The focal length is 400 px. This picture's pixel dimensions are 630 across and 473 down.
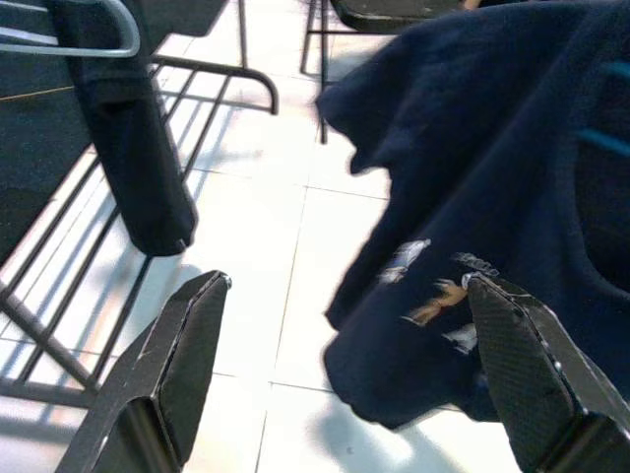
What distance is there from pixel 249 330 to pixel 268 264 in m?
0.162

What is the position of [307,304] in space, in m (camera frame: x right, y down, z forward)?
(-0.023, 0.149, 0.867)

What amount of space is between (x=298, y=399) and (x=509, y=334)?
72.7cm

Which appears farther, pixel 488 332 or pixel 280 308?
pixel 280 308

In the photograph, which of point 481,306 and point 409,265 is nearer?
point 481,306

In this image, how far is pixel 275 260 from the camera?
0.922 m

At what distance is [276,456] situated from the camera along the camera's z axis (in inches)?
27.22

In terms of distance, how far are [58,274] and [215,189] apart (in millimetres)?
387

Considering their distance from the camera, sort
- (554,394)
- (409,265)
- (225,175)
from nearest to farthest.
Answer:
(554,394) < (409,265) < (225,175)

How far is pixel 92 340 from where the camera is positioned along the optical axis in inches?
29.58

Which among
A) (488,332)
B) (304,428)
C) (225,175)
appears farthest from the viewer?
(225,175)

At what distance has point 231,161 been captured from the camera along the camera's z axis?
107.4cm

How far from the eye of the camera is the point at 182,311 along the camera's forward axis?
8.5cm

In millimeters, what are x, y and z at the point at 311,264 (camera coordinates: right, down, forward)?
(-15, 68, 927)

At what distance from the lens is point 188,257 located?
898mm

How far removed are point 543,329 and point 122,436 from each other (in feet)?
0.261

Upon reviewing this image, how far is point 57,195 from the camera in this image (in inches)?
37.65

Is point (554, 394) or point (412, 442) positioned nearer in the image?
point (554, 394)

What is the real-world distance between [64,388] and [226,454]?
300 mm

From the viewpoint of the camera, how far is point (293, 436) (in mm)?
713

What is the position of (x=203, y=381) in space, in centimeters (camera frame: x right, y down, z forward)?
(-2.3, 3.0, 8.1)

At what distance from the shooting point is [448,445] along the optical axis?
2.373ft

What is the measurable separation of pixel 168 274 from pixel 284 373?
12.89 inches
